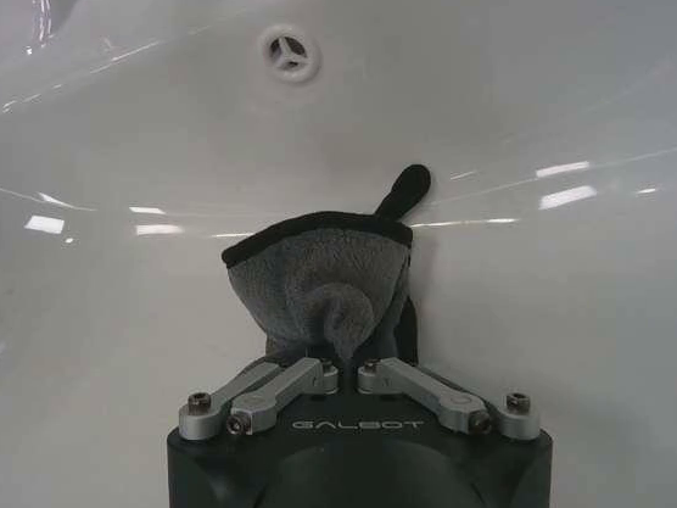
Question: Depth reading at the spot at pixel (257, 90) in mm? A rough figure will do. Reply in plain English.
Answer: Looking through the camera, the spot at pixel (257, 90) is about 238 mm away.

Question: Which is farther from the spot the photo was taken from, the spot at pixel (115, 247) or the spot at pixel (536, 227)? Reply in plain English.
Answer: Ranking the spot at pixel (115, 247) and the spot at pixel (536, 227) by depth, the farther comes out as the spot at pixel (115, 247).

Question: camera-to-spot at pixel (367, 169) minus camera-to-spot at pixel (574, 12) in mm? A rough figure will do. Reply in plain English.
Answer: The camera's distance to the spot at pixel (367, 169) is greater than its distance to the spot at pixel (574, 12) by 81 mm.

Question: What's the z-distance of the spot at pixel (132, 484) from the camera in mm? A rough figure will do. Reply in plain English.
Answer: The distance between the lens and the spot at pixel (132, 484) is 256 mm.

